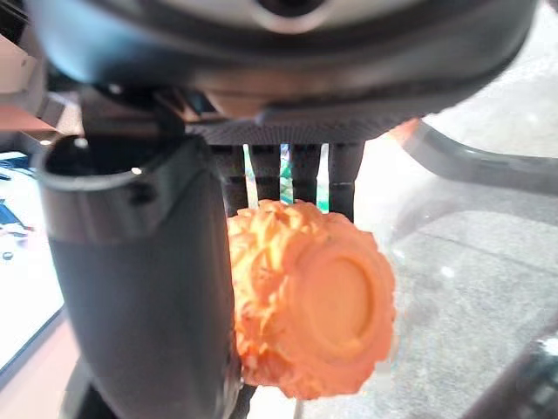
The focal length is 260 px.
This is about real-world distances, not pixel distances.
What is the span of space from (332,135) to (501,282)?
1.900 feet

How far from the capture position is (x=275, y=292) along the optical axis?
0.097 metres

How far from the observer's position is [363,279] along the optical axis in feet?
0.348

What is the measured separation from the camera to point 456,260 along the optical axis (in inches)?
22.41

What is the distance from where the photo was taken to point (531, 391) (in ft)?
0.468

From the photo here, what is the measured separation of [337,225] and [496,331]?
1.704 feet

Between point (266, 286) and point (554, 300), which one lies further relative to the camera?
point (554, 300)

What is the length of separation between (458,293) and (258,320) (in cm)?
58.5

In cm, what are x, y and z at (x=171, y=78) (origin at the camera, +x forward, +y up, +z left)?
(4.9, 2.6, 2.0)

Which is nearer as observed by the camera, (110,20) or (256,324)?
(110,20)

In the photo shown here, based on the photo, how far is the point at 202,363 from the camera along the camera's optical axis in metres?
0.063

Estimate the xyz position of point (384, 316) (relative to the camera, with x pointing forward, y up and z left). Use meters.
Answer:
(0.109, -0.040, -0.044)

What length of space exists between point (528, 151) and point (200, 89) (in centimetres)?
69.8

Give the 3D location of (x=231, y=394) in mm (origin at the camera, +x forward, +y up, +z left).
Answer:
(77, -52, 13)

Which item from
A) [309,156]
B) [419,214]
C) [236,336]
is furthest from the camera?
[419,214]

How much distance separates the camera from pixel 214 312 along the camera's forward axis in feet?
0.208

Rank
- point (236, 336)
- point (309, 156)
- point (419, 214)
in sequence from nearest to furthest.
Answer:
point (236, 336)
point (309, 156)
point (419, 214)

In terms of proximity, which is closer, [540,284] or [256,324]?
[256,324]

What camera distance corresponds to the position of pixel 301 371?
0.091 metres

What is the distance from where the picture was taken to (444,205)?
659mm

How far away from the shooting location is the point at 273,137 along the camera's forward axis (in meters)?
0.077

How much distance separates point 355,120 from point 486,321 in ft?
1.880

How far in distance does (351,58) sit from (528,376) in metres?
0.201
